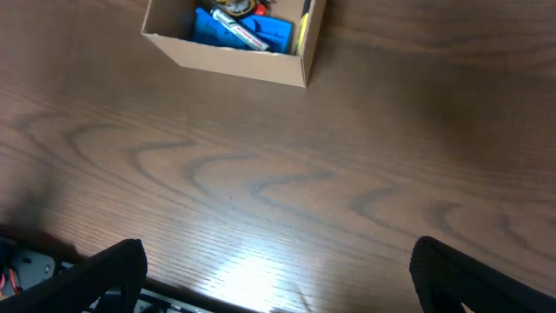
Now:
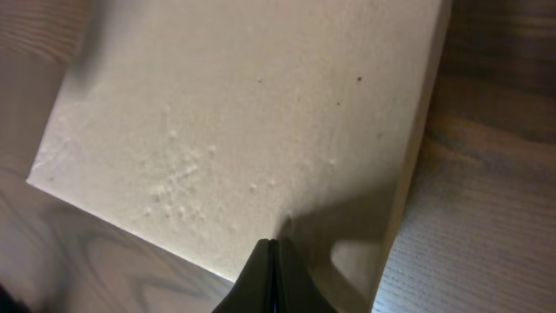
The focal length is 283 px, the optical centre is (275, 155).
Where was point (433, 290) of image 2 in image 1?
[324, 102]
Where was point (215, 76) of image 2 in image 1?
out of view
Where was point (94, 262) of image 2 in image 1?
[84, 148]
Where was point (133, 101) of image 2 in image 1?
out of view
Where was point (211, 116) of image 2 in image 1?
out of view
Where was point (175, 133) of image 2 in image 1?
out of view
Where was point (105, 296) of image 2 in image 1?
[96, 172]
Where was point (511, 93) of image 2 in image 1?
[348, 14]
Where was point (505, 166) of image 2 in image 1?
[347, 43]
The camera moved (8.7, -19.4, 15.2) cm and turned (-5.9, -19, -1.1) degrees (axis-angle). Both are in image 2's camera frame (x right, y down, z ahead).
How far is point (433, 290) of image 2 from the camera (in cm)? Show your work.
Match in image 1: (324, 102)
Lens distortion: small
With the camera's turn undone = (324, 102) rotated by (5.9, 19, 1.1) degrees = (435, 64)
Shift in y = 64 - 290 = -226 px
Pixels from centre = 64 - 155 = -91 px
Depth = (focal length * move down - pixels from centre * move ahead) / shift = (283 * (-19.4) - (-91) * 15.2) / (-226) = (-5490.2 - (-1383.2)) / (-226) = -4107 / (-226) = 18.2 cm
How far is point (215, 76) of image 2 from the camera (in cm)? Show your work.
Match in image 1: out of view, so can't triangulate
Estimated depth ~ 12.6 cm
